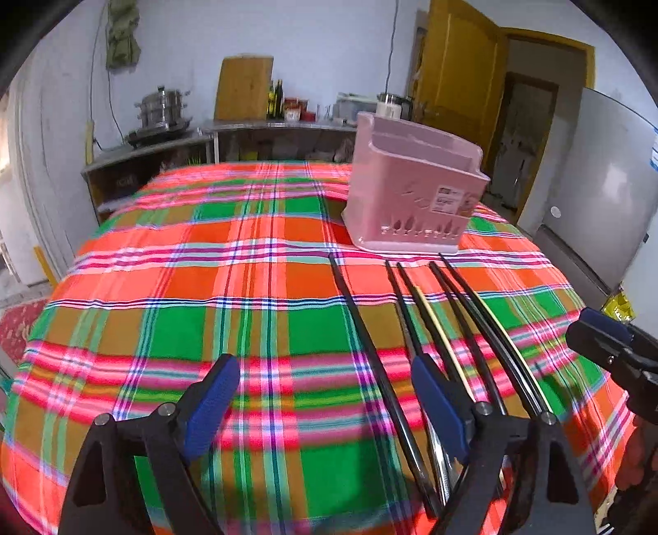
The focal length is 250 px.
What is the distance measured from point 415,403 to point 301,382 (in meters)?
0.077

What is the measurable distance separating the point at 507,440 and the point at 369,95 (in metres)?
1.942

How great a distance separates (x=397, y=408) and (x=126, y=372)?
0.190 meters

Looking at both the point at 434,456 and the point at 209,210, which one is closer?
the point at 434,456

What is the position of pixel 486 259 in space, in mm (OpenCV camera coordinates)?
(218, -38, 294)

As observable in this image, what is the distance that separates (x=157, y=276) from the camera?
0.660 ft

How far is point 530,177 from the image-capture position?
2.007 metres

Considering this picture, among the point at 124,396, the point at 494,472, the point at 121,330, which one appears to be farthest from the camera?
the point at 121,330

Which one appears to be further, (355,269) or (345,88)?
(345,88)

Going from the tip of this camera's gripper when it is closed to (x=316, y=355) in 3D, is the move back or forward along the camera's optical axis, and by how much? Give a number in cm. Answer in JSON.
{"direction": "forward", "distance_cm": 3.9}

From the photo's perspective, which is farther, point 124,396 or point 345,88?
point 345,88

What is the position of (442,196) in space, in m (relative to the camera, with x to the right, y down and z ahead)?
(0.125, -0.099, 0.239)

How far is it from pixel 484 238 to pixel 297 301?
32.6 centimetres

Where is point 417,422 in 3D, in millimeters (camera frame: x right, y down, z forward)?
(59, 86, 139)

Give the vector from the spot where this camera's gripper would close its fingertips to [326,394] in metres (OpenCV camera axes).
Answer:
(0.000, 0.032, 0.020)

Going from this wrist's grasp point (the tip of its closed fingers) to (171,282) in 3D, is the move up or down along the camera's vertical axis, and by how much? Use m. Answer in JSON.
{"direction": "up", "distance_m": 0.039}

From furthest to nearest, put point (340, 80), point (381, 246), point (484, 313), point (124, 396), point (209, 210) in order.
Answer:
point (340, 80) > point (209, 210) > point (381, 246) > point (484, 313) > point (124, 396)

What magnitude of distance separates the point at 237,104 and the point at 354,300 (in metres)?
1.575

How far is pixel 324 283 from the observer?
0.735 feet

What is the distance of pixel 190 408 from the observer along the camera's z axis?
6.9 cm

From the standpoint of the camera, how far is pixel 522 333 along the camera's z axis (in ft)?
0.665

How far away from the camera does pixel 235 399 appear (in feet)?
0.451

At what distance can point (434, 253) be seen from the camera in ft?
0.954

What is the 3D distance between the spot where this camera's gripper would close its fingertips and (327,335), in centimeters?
5.3

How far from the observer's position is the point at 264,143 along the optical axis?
4.387ft

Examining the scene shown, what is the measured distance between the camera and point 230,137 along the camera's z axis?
122.2cm

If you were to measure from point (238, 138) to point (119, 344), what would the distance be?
149.5cm
